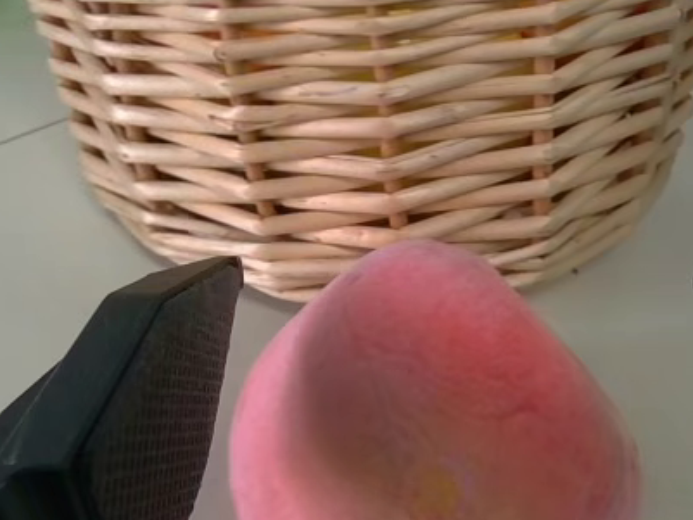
- The spot at pixel 329,380 — depth in cm? A rough figure will do.
- Maybe 11 cm.
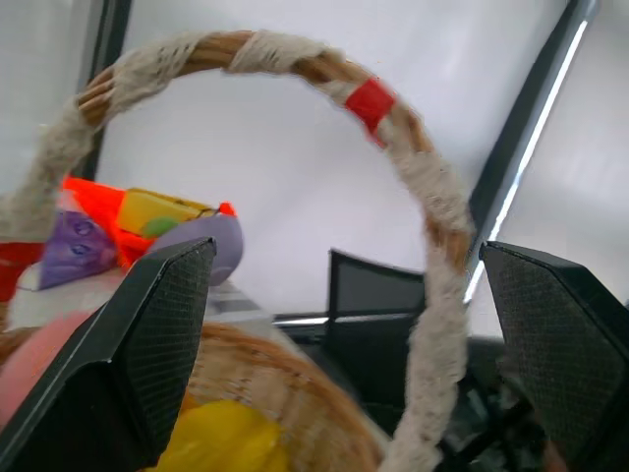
- The spot at pixel 618,357 — depth in cm? A rough figure will do.
- Maybe 6 cm.
